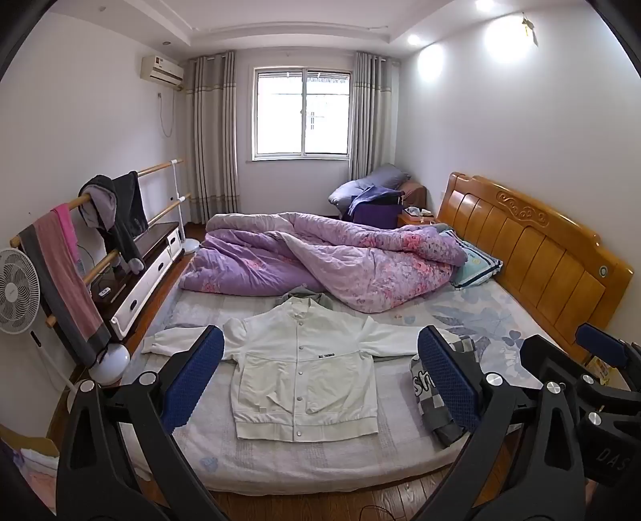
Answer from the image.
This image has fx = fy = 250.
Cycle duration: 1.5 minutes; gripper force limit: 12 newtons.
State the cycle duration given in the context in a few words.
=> 1.5 minutes
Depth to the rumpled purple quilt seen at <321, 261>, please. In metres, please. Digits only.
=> 1.30
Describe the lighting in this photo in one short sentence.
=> The room is brightly lit by ceiling lights and daylight from the window.
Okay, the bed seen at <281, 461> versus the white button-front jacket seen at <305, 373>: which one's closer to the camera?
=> bed
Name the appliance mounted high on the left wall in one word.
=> Conditioner
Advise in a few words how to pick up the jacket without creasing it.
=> Lift it gently by both shoulders.
